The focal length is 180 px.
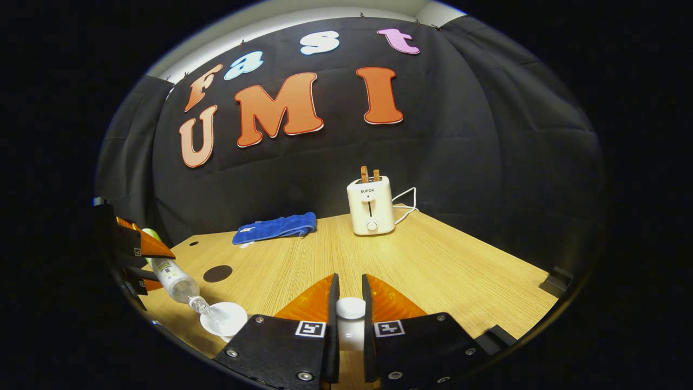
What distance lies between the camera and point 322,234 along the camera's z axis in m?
0.565

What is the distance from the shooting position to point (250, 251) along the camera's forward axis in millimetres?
475

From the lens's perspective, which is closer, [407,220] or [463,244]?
[463,244]

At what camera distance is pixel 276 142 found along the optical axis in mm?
610

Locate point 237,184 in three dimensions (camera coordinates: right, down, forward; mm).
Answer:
(-480, -79, 646)

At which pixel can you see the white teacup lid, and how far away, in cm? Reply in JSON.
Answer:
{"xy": [351, 310], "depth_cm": 9.3}

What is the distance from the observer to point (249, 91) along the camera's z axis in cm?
50.7

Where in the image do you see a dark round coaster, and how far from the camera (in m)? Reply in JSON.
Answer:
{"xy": [217, 273], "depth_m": 0.325}

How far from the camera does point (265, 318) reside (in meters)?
0.067

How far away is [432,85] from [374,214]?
0.755 metres

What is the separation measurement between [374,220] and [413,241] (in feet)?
0.417

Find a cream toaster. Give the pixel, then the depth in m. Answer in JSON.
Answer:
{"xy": [370, 206], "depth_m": 0.465}

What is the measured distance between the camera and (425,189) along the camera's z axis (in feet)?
2.439

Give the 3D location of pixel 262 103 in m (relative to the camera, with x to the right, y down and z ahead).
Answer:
(-0.347, -0.453, 0.536)

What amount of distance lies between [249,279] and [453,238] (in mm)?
514

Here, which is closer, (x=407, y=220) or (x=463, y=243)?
(x=463, y=243)

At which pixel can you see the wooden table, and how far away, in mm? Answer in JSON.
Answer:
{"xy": [433, 260], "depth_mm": 300}

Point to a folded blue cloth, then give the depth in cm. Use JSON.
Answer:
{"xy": [275, 227], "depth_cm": 61.7}

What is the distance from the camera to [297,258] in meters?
0.411

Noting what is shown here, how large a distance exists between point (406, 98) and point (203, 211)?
3.808ft

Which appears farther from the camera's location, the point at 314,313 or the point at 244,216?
the point at 244,216

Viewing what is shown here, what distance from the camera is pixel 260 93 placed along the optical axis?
51.8 centimetres
